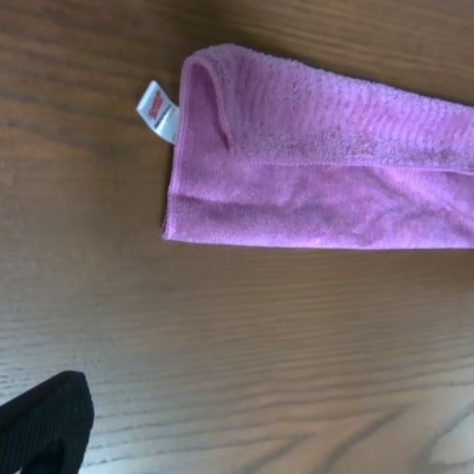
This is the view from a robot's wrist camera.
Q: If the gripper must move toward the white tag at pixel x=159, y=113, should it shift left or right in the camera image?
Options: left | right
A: left
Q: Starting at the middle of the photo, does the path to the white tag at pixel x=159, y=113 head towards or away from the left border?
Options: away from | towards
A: towards
